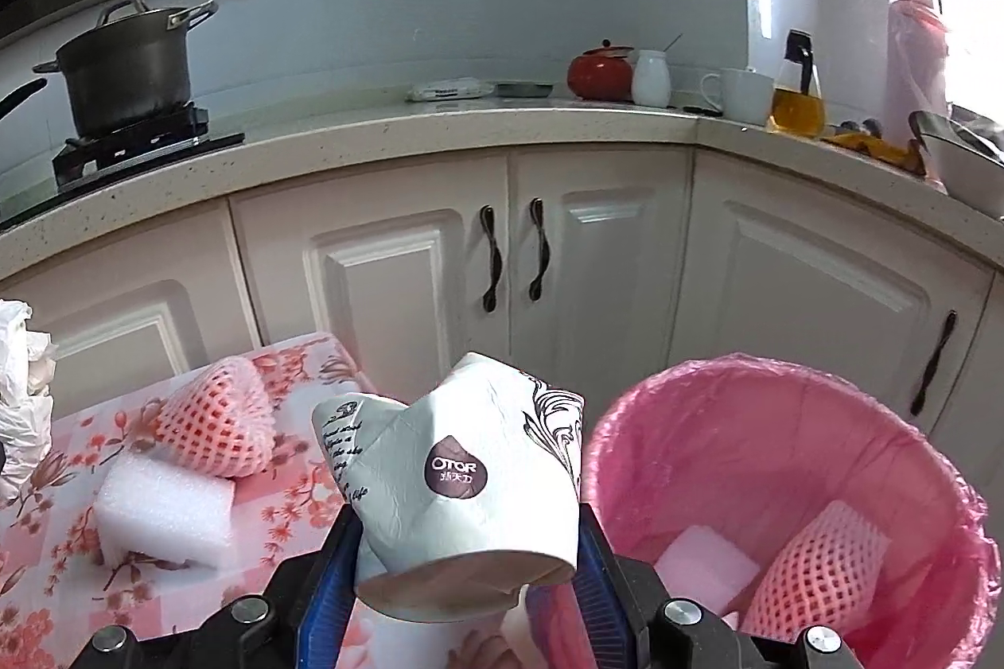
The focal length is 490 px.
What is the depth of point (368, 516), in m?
0.095
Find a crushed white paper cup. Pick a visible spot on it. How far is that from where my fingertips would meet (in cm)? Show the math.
Where the fingertips would meet: pixel (468, 533), depth ≈ 12.9 cm
Crushed white paper cup: pixel (462, 477), depth ≈ 9.2 cm
Forward = object depth - fingertip depth = 9.2 - 12.9 = -3.7 cm
Right of the fingertips ≈ -0.1 cm
Down from the fingertips ≈ -2.1 cm
Total distance = √(forward² + right² + down²) = √((-3.7)² + (-0.1)² + (-2.1)²) = 4.3 cm
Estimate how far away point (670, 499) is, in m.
0.317
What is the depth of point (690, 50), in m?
0.673
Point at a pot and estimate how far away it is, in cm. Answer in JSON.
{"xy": [132, 68], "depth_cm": 40.6}
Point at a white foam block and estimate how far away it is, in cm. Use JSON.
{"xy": [164, 509], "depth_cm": 23.1}
